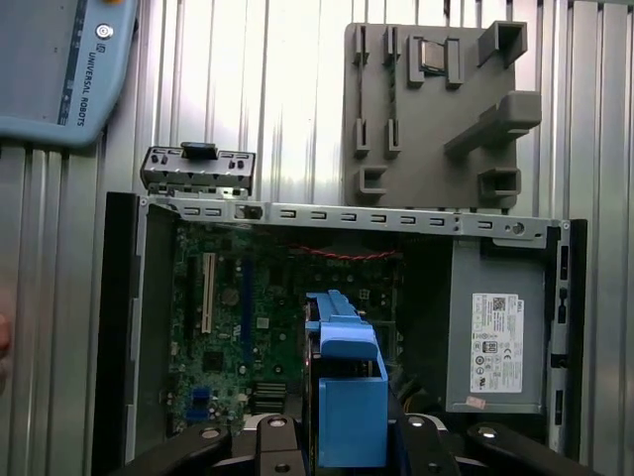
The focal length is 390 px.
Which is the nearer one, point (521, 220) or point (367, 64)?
point (521, 220)

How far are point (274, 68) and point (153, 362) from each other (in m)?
0.346

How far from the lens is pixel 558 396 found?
301 millimetres

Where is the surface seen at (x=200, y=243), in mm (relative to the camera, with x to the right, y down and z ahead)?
(-128, 0, 432)

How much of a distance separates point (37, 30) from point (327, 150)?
0.340 m

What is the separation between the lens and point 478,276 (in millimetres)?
308

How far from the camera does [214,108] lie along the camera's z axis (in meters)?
0.456

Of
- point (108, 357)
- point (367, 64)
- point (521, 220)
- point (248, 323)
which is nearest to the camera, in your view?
point (108, 357)

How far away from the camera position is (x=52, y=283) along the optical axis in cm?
43.9

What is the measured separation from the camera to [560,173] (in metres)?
0.484

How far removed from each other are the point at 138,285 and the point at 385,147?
30.6 cm

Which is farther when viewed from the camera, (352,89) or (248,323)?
(352,89)

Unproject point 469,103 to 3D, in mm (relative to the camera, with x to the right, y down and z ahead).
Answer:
(183, -168, 469)

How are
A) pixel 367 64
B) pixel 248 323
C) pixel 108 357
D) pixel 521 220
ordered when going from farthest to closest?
pixel 367 64 → pixel 248 323 → pixel 521 220 → pixel 108 357

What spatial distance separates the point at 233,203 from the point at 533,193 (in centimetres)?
38.5

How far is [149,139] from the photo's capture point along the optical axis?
17.72 inches

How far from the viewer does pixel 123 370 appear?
27.3cm

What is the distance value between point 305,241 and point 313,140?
0.669 ft

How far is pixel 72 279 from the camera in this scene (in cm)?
44.0

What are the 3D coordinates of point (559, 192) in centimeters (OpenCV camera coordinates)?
(30.1, -6.3, 48.3)

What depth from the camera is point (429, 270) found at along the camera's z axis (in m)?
0.354

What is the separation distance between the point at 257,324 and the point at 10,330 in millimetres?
277
